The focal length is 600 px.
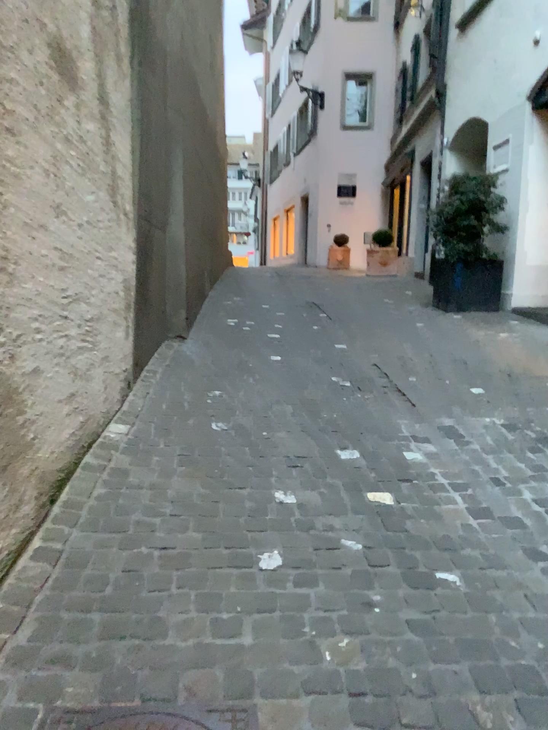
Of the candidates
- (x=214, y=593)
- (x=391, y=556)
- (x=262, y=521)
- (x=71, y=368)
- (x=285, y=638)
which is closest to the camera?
(x=285, y=638)

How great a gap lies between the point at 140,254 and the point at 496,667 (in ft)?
10.5

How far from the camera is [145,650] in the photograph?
63.8 inches

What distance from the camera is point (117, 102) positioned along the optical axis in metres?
3.28

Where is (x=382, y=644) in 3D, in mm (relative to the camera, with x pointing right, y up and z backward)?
(309, -811, -1682)

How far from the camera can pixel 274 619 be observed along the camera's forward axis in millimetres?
1765

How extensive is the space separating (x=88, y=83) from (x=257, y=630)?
8.11 ft

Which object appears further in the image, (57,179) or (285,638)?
(57,179)

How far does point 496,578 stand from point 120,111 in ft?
9.76

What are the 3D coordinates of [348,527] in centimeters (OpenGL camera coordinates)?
(29, -65, -229)

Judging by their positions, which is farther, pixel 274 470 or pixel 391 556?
pixel 274 470

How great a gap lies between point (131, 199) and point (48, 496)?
208 centimetres

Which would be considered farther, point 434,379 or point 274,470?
point 434,379

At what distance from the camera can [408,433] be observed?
324 cm

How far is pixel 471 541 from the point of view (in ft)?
7.31

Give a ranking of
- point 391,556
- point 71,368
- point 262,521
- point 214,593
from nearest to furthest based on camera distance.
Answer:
point 214,593, point 391,556, point 262,521, point 71,368

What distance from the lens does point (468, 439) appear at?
10.5 ft

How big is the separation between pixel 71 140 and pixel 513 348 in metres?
3.88

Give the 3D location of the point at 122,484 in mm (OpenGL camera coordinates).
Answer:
(-625, -533, -2486)

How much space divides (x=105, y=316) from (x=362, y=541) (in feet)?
5.56

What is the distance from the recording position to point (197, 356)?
15.0 ft

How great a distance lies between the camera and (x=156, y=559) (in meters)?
2.02

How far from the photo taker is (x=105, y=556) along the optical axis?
79.3 inches
